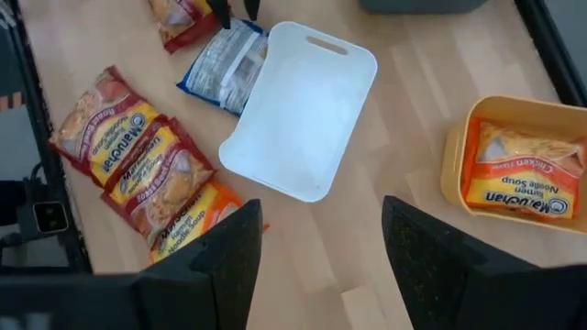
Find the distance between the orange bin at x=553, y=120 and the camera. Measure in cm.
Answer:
It's roughly 35.7 cm from the lens.
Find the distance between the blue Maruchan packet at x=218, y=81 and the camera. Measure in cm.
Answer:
The blue Maruchan packet at x=218, y=81 sits about 40.3 cm away.
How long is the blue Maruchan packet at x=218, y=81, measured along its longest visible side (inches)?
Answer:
Around 4.9 in, longest side.
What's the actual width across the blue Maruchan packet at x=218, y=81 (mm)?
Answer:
85 mm wide.
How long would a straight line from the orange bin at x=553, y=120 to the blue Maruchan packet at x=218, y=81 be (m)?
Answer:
Approximately 0.425 m.
